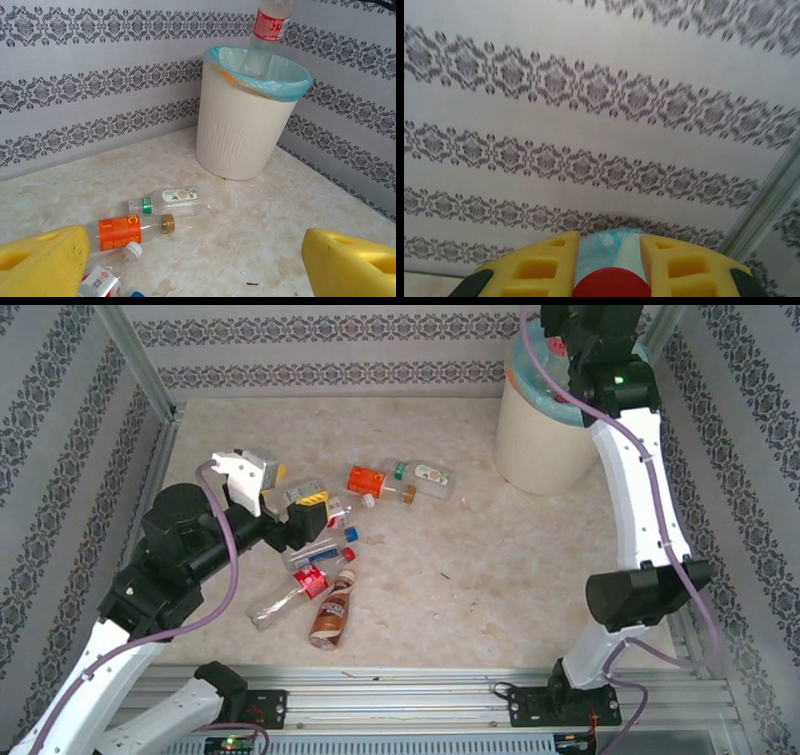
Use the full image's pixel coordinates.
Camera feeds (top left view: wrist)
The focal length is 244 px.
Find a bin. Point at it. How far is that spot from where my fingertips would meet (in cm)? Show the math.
Where the fingertips would meet: at (195, 239), depth: about 9.4 cm
Bin: at (242, 130), depth: about 57.6 cm
Ahead = object depth - fingertip depth = 57.6 - 9.4 = 48.2 cm
Right of the fingertips: about 11.5 cm
Down from the fingertips: about -8.2 cm
Distance = sqrt(ahead^2 + right^2 + down^2) = sqrt(48.2^2 + 11.5^2 + (-8.2)^2) = 50.2 cm
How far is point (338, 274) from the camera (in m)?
0.072
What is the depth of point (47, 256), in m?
0.069
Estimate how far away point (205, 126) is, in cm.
64.7
